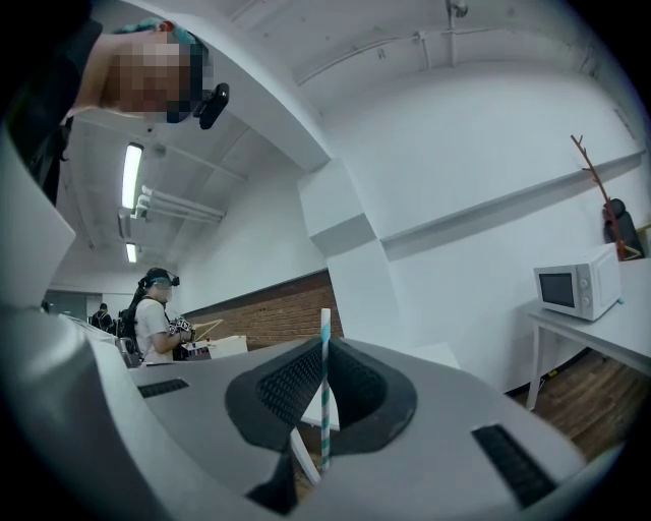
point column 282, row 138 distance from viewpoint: 30.1 inches
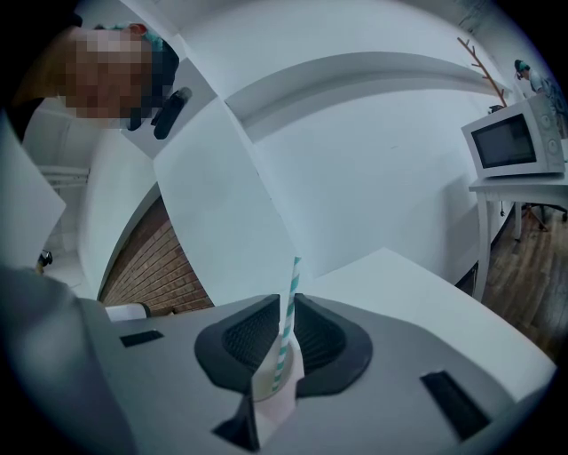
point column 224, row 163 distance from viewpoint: 14.3 inches
